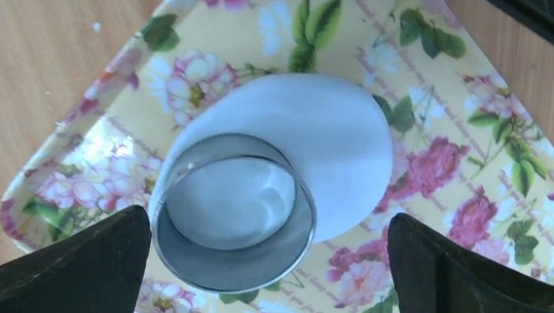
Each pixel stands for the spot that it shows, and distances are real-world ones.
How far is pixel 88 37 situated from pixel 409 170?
0.172 metres

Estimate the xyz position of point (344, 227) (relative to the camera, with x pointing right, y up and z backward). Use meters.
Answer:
(0.037, -0.038, -0.238)

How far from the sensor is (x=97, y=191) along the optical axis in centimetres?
21.3

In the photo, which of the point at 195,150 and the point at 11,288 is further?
the point at 195,150

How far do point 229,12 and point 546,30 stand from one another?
0.422 ft

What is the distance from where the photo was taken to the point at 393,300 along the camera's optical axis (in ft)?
0.881

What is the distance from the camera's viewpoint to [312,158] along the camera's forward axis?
0.710 feet

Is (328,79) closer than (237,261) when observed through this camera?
Yes

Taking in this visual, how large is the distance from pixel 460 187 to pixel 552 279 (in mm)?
107

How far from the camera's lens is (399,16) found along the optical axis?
0.692ft

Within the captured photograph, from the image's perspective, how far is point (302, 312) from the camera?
10.22 inches

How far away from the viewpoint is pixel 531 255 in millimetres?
279

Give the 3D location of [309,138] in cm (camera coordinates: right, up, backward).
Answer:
(1.6, 0.9, -21.2)

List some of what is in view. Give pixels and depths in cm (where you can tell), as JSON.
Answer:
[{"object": "dough", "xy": [346, 142], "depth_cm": 21.4}, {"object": "ring cutter", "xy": [208, 275]}]

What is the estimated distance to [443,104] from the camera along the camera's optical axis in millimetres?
231

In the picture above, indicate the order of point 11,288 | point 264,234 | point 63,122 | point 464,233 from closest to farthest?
point 11,288 → point 63,122 → point 264,234 → point 464,233

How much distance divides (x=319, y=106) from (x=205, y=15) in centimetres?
6.5

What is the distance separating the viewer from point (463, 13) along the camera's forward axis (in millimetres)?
220
